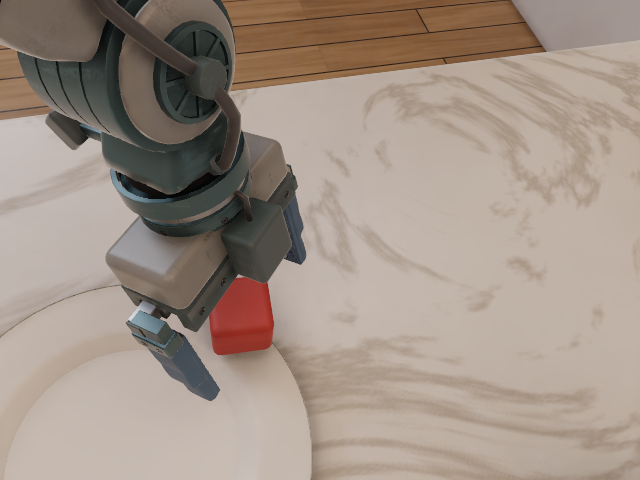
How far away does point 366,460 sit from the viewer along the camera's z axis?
42.4cm

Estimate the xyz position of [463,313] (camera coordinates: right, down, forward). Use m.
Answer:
(0.124, 0.064, 0.497)

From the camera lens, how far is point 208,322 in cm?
44.8

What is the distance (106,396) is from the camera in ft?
1.384

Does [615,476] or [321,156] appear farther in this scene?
[321,156]

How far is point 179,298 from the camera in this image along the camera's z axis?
0.289 meters

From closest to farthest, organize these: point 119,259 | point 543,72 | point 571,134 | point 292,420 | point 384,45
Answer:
point 119,259
point 292,420
point 571,134
point 543,72
point 384,45

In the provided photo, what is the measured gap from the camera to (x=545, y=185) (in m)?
0.583

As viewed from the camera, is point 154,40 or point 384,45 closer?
point 154,40

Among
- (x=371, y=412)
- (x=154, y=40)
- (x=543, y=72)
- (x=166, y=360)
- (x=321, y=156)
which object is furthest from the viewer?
(x=543, y=72)

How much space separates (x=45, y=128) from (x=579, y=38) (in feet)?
6.486

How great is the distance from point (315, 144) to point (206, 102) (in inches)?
13.47

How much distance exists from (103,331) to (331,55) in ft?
5.867

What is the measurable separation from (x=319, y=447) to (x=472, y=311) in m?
0.178

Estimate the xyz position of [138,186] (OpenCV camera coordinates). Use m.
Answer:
(-0.087, -0.026, 0.275)

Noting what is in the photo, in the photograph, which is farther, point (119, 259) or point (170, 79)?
point (119, 259)

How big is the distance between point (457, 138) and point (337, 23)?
1.702 m

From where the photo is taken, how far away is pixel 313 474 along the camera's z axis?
415 mm

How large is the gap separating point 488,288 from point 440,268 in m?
0.046

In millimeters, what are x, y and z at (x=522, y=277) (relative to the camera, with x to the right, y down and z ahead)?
(185, 34, 523)

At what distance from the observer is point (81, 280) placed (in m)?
0.472

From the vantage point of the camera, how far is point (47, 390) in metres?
0.419

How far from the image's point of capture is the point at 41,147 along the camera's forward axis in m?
0.536
